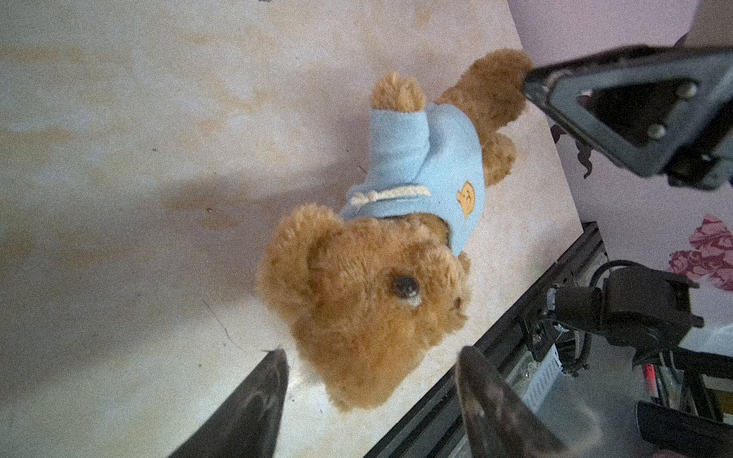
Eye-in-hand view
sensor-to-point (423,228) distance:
17.5 cm.
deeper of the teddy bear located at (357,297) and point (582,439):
Point (582,439).
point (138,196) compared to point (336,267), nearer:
Point (336,267).
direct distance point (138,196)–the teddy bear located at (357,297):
16.6 cm.
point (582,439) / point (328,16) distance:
67.7 cm.
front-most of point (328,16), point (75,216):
Point (75,216).
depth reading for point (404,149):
18.8 cm.
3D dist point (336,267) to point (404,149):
9.6 cm.
